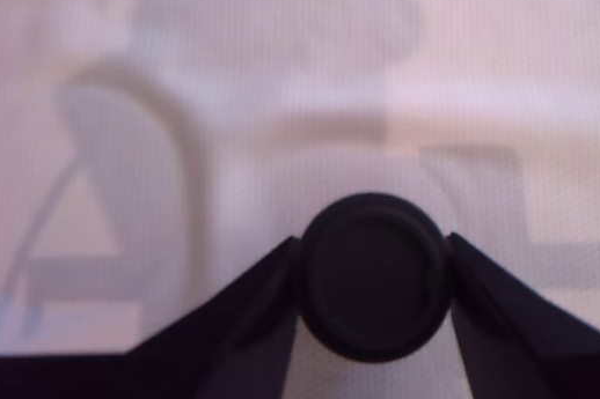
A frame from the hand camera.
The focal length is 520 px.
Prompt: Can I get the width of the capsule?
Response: 0.032 meters

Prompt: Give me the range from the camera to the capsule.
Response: 0.109 meters

